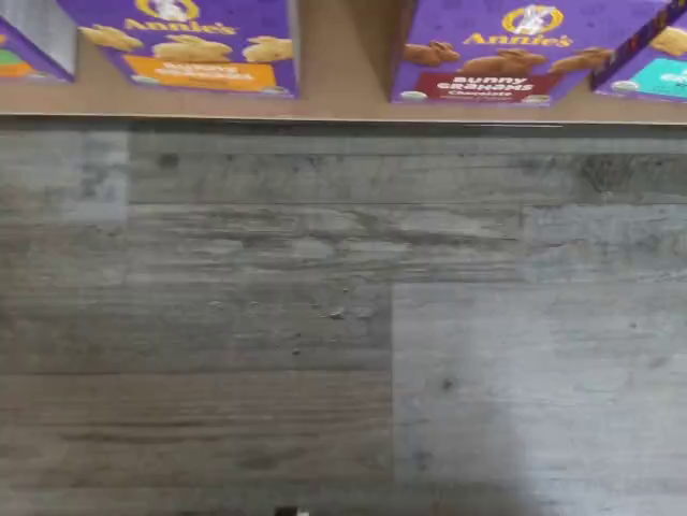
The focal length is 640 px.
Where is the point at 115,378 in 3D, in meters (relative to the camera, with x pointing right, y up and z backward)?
(-0.217, -0.099, -0.594)

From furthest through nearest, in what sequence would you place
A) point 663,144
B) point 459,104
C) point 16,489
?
1. point 663,144
2. point 16,489
3. point 459,104

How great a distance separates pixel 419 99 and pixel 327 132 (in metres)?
0.114

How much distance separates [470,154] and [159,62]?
296 millimetres

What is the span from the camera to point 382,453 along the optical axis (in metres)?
0.601

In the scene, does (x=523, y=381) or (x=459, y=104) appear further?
(x=523, y=381)

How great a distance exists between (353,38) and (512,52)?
0.168 m

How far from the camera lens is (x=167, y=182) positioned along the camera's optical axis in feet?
1.984

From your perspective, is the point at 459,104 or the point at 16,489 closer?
the point at 459,104

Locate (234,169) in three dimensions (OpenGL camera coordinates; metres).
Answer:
(-0.111, 0.094, -0.608)

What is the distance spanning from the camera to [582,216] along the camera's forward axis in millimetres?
620

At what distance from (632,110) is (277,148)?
0.316 meters

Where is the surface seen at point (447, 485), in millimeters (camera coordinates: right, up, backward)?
(87, -199, -602)

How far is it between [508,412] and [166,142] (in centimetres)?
40.7

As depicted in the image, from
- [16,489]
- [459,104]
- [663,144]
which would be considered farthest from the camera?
[663,144]

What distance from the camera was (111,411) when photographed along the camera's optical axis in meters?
0.592

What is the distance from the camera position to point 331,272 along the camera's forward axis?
607 millimetres

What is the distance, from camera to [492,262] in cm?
61.4

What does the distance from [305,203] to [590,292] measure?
284mm

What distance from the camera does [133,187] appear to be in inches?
23.74

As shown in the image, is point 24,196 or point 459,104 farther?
point 24,196

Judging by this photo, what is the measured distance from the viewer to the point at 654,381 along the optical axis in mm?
616

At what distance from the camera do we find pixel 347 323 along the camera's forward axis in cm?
60.5
